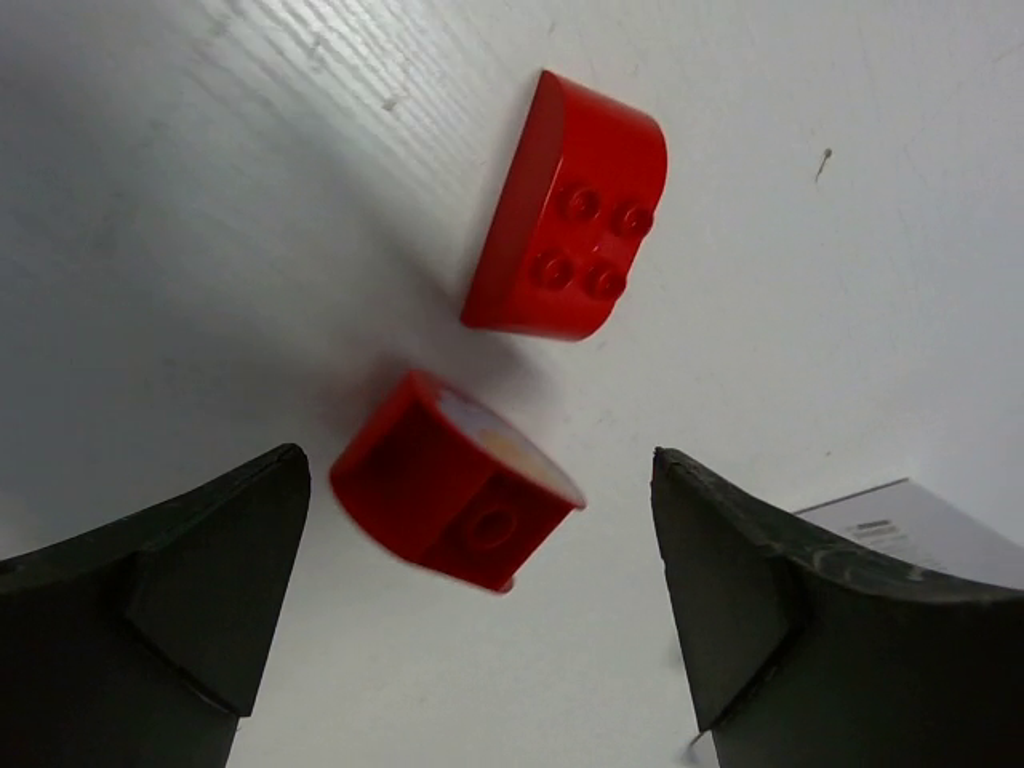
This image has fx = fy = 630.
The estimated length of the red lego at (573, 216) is 5.7 cm.
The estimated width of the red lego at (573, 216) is 3.5 cm.
